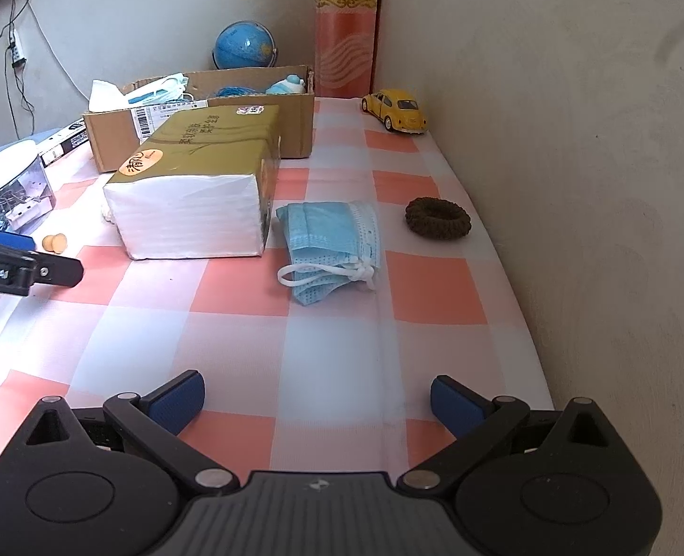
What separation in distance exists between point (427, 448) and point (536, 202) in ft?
0.529

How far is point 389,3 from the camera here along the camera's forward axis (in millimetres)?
593

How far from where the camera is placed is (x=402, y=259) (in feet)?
0.719

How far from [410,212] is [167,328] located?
172 mm

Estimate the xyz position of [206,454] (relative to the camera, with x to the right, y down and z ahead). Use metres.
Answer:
(-0.055, 0.072, 0.124)

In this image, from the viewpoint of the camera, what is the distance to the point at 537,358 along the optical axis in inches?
6.79

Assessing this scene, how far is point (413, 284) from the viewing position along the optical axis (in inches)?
8.02

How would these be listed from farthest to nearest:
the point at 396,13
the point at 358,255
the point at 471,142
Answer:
1. the point at 396,13
2. the point at 471,142
3. the point at 358,255

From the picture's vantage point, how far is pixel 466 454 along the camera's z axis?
0.062 m

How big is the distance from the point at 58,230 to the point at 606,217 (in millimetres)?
382

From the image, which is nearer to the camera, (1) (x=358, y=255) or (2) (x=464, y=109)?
(1) (x=358, y=255)

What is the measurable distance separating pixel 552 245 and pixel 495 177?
93 millimetres

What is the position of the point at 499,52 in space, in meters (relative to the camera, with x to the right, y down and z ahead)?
(0.130, -0.182, 0.221)

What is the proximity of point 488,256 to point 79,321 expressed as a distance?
0.882 ft

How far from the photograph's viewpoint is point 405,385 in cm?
15.5

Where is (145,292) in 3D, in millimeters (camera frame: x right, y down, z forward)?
(-116, 8, 186)

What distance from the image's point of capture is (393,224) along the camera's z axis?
24.7 centimetres

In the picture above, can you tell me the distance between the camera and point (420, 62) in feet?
1.407

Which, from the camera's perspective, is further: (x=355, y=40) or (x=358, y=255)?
(x=355, y=40)

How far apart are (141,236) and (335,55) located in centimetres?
77.6

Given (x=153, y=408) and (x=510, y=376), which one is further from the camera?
(x=510, y=376)

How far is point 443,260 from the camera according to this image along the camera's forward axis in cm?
22.4

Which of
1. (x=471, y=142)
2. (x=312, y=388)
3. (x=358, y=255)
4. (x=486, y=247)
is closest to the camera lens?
(x=312, y=388)
